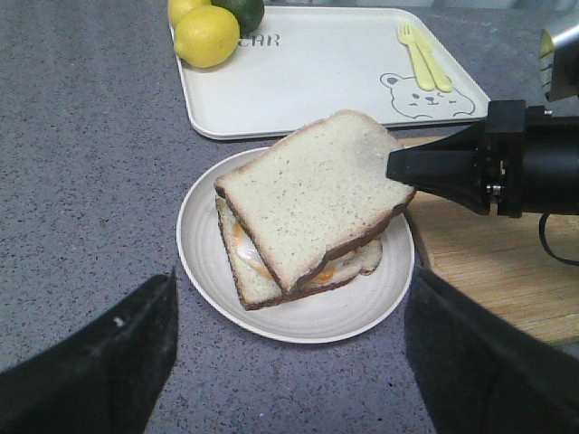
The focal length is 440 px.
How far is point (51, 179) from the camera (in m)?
0.396
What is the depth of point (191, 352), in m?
0.316
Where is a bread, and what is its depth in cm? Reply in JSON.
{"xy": [317, 196], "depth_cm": 34.3}
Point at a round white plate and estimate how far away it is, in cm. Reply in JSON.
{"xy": [338, 314], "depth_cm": 34.8}
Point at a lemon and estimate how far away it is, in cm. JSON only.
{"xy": [208, 31], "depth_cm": 49.8}
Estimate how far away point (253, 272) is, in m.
0.344
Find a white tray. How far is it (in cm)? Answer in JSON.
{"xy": [312, 62], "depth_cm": 59.1}
